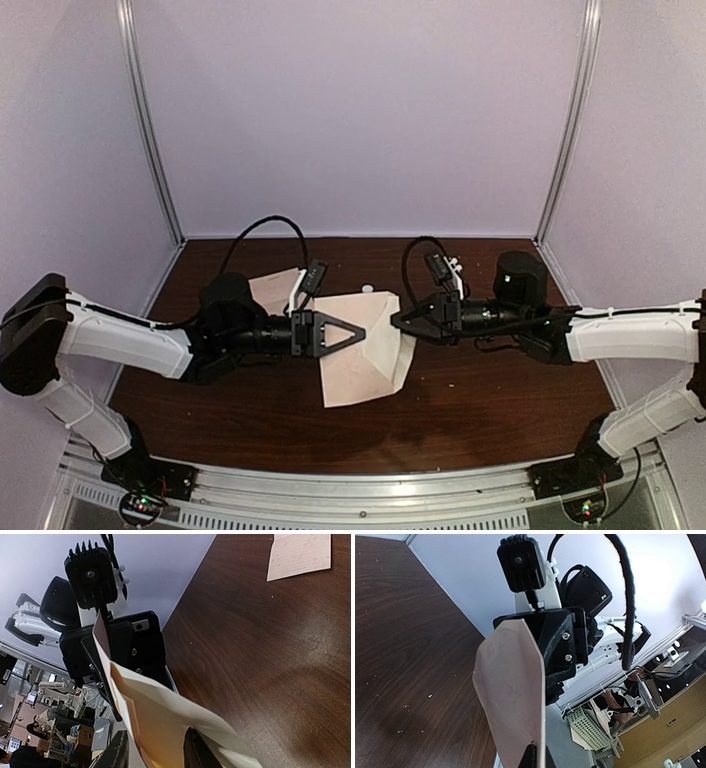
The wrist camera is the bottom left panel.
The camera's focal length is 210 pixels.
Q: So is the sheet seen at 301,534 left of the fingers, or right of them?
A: Right
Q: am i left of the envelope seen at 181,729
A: Yep
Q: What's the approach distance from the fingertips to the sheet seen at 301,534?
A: 11.4 in
